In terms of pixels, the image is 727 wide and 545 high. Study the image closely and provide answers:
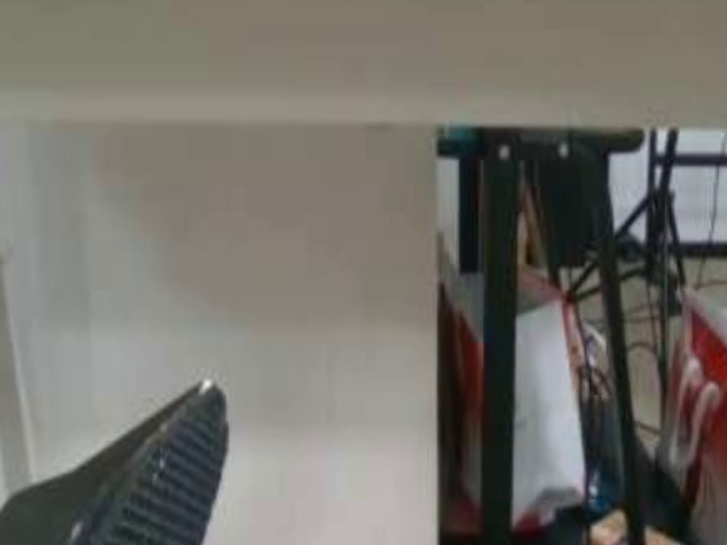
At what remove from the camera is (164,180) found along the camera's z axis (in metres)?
0.838

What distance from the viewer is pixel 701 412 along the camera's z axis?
4.032 ft

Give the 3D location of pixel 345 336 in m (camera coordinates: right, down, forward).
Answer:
(-0.015, 0.053, 0.864)

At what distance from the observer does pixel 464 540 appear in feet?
3.880

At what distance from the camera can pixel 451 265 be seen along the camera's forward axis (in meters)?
1.184

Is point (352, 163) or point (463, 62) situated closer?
point (463, 62)

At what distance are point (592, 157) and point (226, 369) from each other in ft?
1.516

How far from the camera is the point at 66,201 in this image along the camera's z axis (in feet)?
2.779

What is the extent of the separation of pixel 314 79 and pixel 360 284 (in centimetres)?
60.0

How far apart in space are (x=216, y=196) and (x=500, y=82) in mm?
618

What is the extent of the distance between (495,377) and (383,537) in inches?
8.27

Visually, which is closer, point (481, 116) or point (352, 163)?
point (481, 116)

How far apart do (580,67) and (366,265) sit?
60.5 centimetres

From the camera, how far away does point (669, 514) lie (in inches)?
49.60

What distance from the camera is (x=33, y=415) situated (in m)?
0.898

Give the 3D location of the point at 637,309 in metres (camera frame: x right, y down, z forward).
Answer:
(0.728, 0.074, 2.016)

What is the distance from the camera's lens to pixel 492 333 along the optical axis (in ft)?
3.212

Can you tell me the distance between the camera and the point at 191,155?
830mm

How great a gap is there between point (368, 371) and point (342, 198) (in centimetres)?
14.5

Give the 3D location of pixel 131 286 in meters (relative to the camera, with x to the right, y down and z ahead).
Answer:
(-0.233, 0.012, 0.862)
